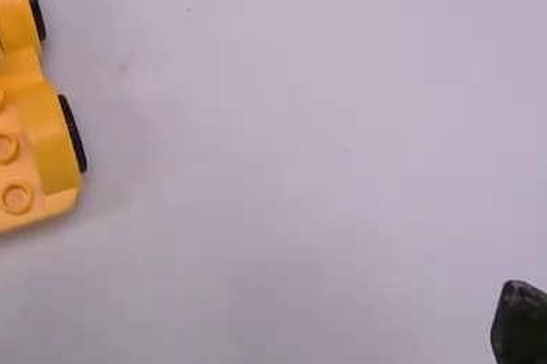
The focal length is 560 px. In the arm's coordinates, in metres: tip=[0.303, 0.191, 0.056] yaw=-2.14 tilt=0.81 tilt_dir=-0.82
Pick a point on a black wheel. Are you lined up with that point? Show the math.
Black wheel: at (65, 106)
Where the gripper would land if it went straight down: (157, 309)
Error right in the image ≈ -0.033 m
Error up in the image ≈ 0.061 m
Image right, in the arm's axes = (cos(yaw), sin(yaw)) = (cos(-2.14), sin(-2.14)) = (-0.539, -0.842)
Image up, in the arm's axes = (-sin(yaw), cos(yaw)) = (0.842, -0.539)
Move = error right × image right + error up × image up = -0.033 × (-0.539, -0.842) + 0.061 × (0.842, -0.539) = (0.069, -0.005) m
New position = tip + move = (0.303, 0.191) + (0.069, -0.005) = (0.372, 0.186) m
Length of the move = √(0.069² + (-0.005)²) = 0.069 m
Lined up (within 0.02 m)? 0.069 ≥ 0.02, so no
